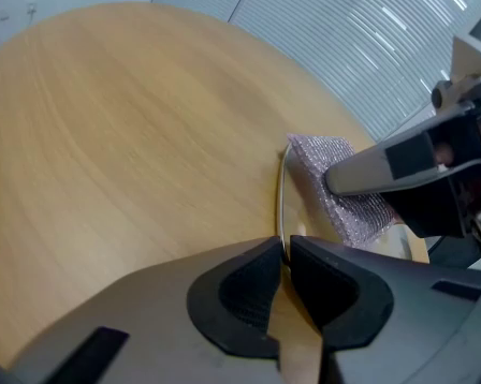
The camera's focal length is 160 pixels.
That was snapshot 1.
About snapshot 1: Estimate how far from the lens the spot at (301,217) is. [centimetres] 14.3
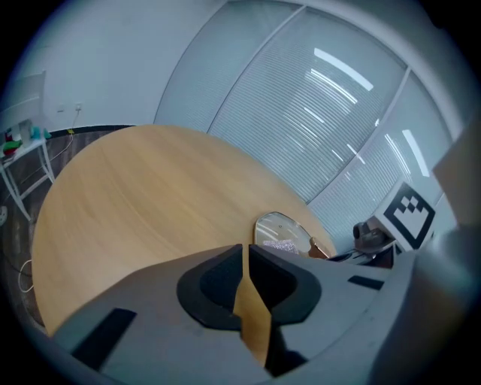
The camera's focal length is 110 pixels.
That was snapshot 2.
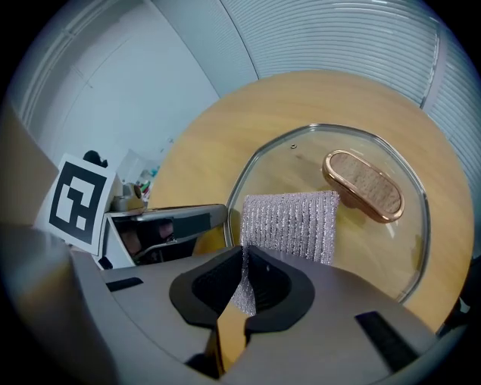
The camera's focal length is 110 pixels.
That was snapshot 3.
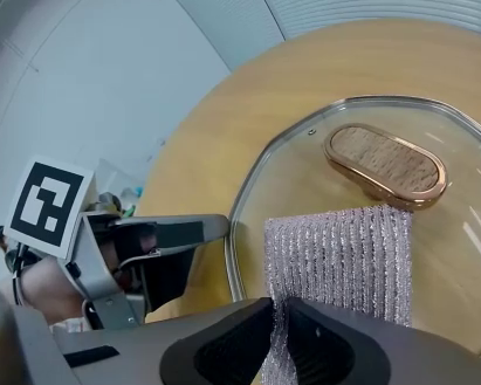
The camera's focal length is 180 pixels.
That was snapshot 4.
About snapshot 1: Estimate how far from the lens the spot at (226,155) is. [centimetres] 14.3
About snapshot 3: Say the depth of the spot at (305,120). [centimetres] 19.7
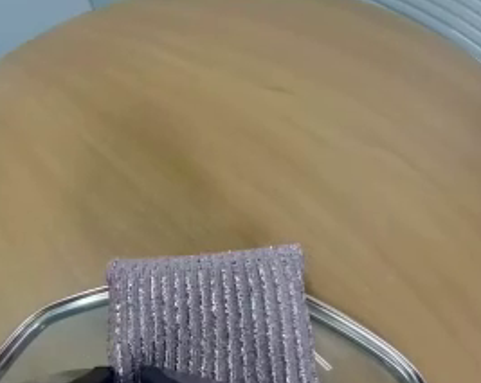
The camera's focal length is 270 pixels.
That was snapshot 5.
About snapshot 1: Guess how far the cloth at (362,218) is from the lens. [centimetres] 11.1
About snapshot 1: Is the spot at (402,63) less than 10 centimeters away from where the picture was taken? no
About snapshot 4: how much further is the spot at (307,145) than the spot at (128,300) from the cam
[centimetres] 8.2
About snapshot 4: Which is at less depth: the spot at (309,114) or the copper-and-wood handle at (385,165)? copper-and-wood handle at (385,165)
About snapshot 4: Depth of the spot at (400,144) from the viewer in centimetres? 7.0
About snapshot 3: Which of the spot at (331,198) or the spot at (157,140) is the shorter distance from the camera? spot at (331,198)
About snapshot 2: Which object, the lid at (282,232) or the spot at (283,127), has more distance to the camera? spot at (283,127)
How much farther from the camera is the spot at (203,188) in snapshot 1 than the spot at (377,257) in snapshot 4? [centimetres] 4.0
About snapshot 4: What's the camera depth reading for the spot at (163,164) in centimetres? 47.8
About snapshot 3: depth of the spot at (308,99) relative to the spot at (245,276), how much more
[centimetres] 12.2
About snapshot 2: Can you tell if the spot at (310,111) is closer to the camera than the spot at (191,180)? no
